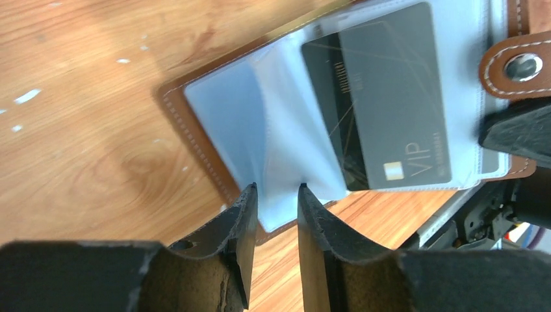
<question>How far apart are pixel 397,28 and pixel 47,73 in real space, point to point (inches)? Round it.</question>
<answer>approximately 6 in</answer>
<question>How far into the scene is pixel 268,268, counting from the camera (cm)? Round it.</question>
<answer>approximately 18 cm</answer>
